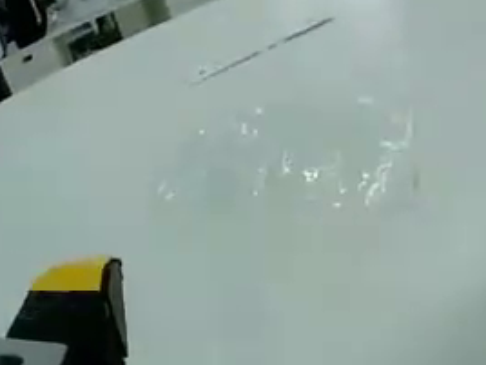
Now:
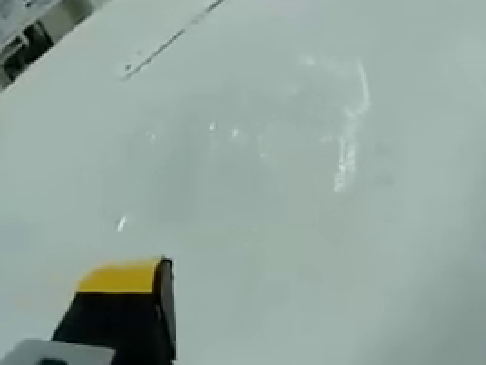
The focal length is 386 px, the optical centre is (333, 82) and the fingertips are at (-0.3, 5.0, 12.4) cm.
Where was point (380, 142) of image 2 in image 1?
[413, 177]
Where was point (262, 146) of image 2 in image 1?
[308, 167]
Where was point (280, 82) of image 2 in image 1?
[335, 114]
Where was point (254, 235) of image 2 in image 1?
[280, 238]
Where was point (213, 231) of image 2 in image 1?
[242, 230]
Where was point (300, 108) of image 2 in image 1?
[349, 139]
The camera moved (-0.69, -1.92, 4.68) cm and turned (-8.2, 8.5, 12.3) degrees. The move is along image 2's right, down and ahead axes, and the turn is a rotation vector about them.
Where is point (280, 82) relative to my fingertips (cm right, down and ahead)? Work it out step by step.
Same point in image 1: (335, 114)
Lens distortion: small
Without the rotation = (335, 114) rotated by (8.2, -8.5, -12.3) degrees = (279, 64)
Parallax in y = 64 - 82 = -18 px
Pixels from centre = 64 - 82 = -18 px
Depth = (focal length * move down - pixels from centre * move ahead) / parallax = (386 * (-1.92) - (-18) * 4.68) / (-18) = (-741.12 - (-84.24)) / (-18) = -656.88 / (-18) = 36.5 cm
Right of the camera = (x - centre x) * depth / focal length = (280 - 333) * 36.5 / 386 = -5.0 cm
Down from the camera = (y - centre y) * depth / focal length = (82 - 82) * 36.5 / 386 = 0.0 cm
From the fingertips = (right, down, depth) - fingertips = (-5.0, 0.0, 36.5) - (-0.3, 5.0, 12.4) = (-4.7, -5.0, 24.1) cm
Is that point where the fingertips would close? no
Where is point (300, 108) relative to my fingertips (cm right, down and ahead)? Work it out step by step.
Same point in image 1: (349, 139)
Lens distortion: small
Without the rotation = (349, 139) rotated by (8.2, -8.5, -12.3) degrees = (298, 85)
Parallax in y = 85 - 108 = -23 px
Pixels from centre = 85 - 82 = 3 px
Depth = (focal length * move down - pixels from centre * move ahead) / parallax = (386 * (-1.92) - 3 * 4.68) / (-23) = (-741.12 - 14.04) / (-23) = -755.16 / (-23) = 32.8 cm
Right of the camera = (x - centre x) * depth / focal length = (300 - 333) * 32.8 / 386 = -2.8 cm
Down from the camera = (y - centre y) * depth / focal length = (108 - 82) * 32.8 / 386 = 2.2 cm
From the fingertips = (right, down, depth) - fingertips = (-2.8, 2.2, 32.8) - (-0.3, 5.0, 12.4) = (-2.5, -2.8, 20.4) cm
Is that point where the fingertips would close? no
